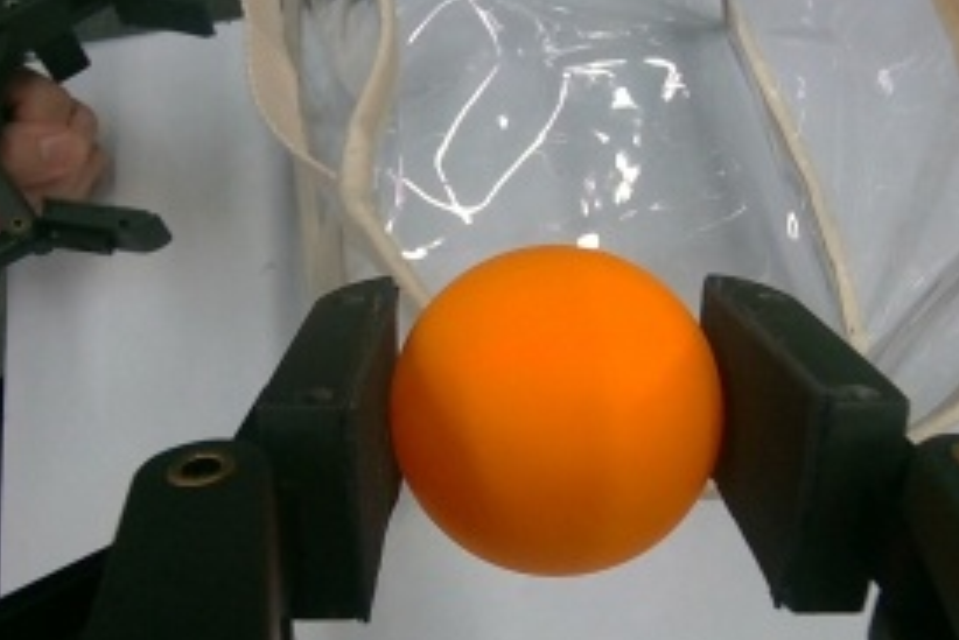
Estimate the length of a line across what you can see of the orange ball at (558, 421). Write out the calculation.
True size ~ 4.2 cm
Edge pixels: (558, 250), (558, 575)
Size in the image = 575 - 250 = 325 px
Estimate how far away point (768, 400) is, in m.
0.09
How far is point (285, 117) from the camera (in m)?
0.21
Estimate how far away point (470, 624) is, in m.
0.32
